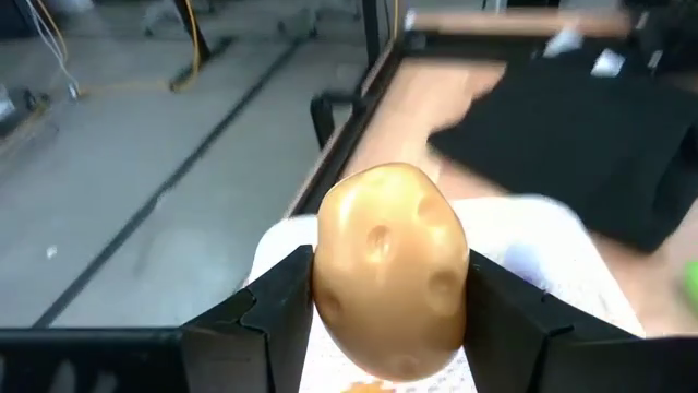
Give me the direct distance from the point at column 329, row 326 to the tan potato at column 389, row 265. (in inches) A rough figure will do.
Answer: 1
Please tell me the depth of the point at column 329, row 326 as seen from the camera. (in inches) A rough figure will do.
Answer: 3
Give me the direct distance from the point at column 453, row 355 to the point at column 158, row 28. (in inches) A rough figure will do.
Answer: 156
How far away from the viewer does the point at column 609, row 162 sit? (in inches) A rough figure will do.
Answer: 13
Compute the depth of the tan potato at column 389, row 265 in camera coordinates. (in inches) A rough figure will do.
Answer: 3
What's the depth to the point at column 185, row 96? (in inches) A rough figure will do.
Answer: 91
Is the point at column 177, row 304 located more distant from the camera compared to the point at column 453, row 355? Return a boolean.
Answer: True
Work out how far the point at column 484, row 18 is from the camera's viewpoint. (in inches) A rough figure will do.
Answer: 23
